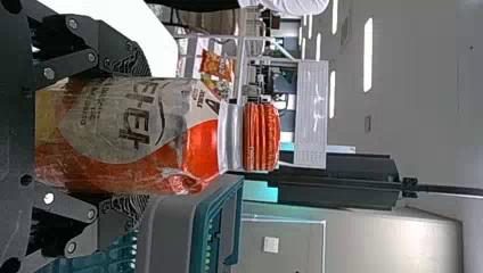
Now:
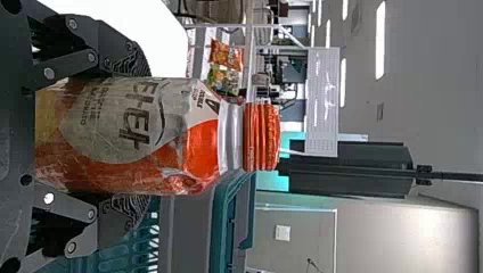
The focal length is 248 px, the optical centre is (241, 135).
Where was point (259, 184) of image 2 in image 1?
[246, 195]
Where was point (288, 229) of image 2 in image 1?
[277, 240]
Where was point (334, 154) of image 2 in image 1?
[322, 165]
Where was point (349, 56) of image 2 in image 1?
[338, 69]
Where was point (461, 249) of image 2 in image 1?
[446, 261]
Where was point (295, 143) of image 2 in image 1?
[284, 154]
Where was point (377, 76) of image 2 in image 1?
[365, 89]
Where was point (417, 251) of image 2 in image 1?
[404, 264]
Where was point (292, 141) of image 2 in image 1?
[281, 152]
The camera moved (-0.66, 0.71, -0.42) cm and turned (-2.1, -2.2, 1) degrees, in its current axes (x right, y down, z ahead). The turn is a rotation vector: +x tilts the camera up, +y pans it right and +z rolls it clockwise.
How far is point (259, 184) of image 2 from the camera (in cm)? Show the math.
Same point in image 1: (246, 195)
Lens distortion: small
Corrected for the turn = (246, 195) rotated by (2.1, 2.2, -1) degrees = (256, 185)
Parallax in x = 256 − 259 = -3 px, too small to triangulate
Depth ≈ 228.9 cm
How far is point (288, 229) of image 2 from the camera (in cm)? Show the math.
Same point in image 1: (277, 240)
Lens distortion: small
Corrected for the turn = (277, 240) rotated by (2.1, 2.2, -1) degrees = (288, 229)
Parallax in x = 288 − 288 = 0 px, too small to triangulate
Depth ≈ 219.5 cm
